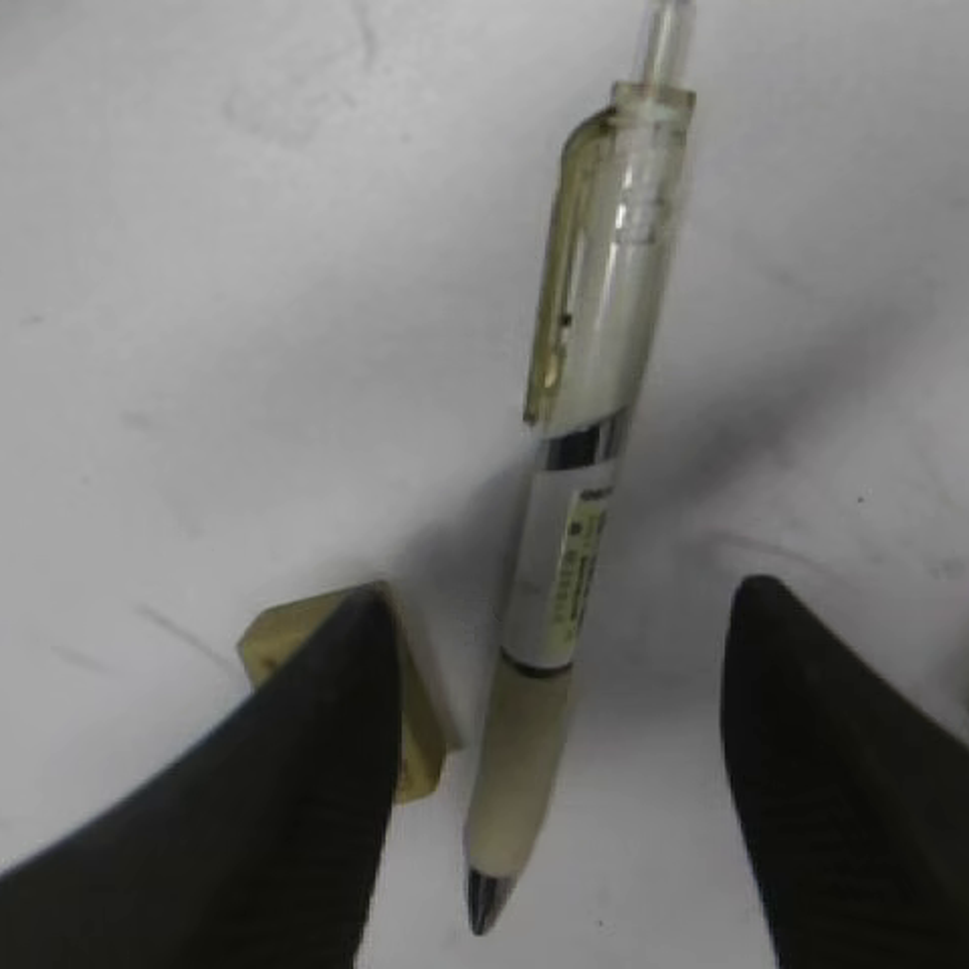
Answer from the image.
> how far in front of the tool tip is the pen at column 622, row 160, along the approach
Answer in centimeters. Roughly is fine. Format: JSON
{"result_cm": 3}
